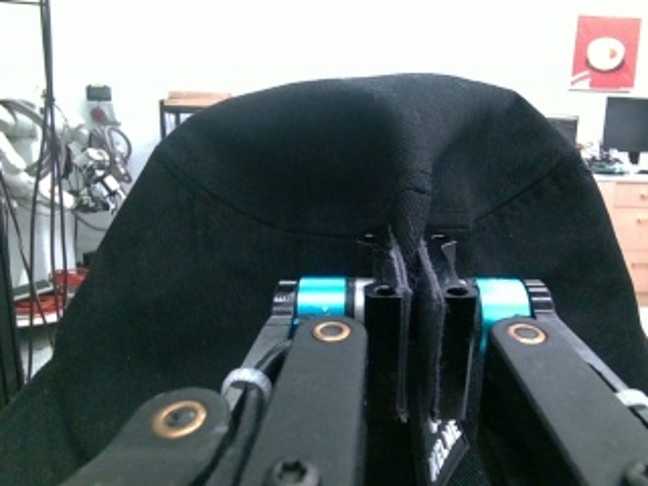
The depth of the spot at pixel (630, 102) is 2.72 meters.
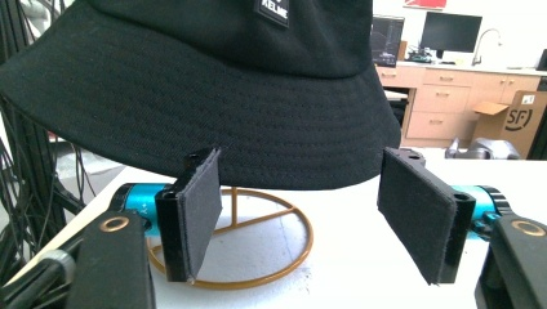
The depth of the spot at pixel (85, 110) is 0.13 meters.
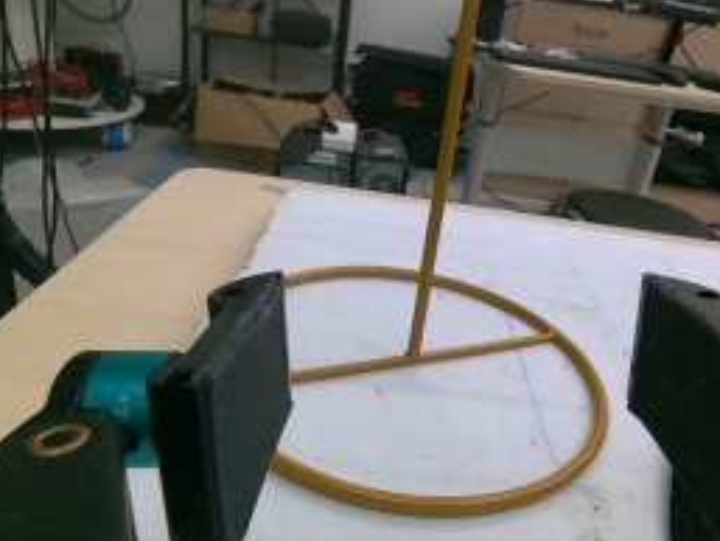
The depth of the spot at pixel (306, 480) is 0.18 meters.
